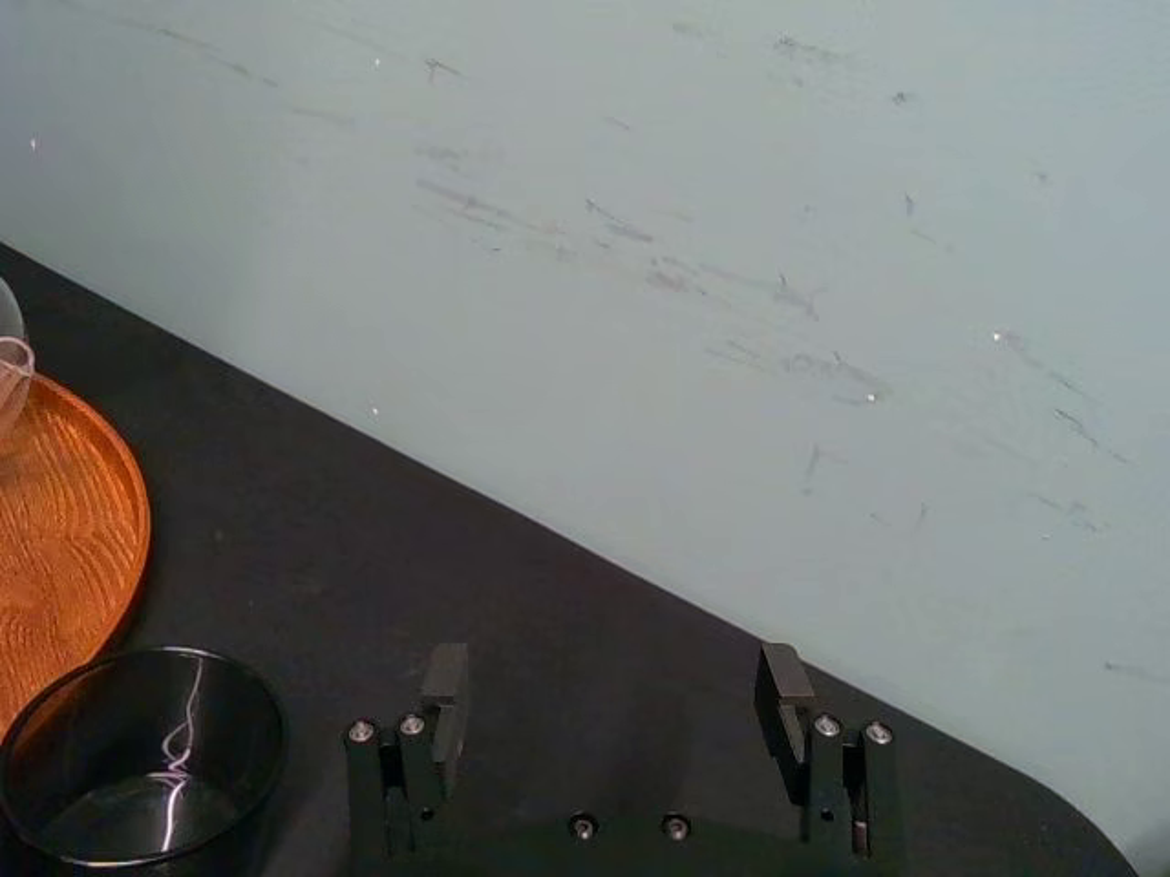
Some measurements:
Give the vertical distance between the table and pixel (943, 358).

approx. 18.1 centimeters

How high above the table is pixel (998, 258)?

approx. 23.2 centimeters

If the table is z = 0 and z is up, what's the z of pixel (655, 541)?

approx. 2.1 centimeters

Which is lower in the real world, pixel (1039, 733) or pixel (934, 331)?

pixel (1039, 733)

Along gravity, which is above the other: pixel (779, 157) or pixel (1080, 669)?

pixel (779, 157)

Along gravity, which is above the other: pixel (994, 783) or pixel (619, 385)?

pixel (619, 385)

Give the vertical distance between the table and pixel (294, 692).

approx. 0.0 centimeters

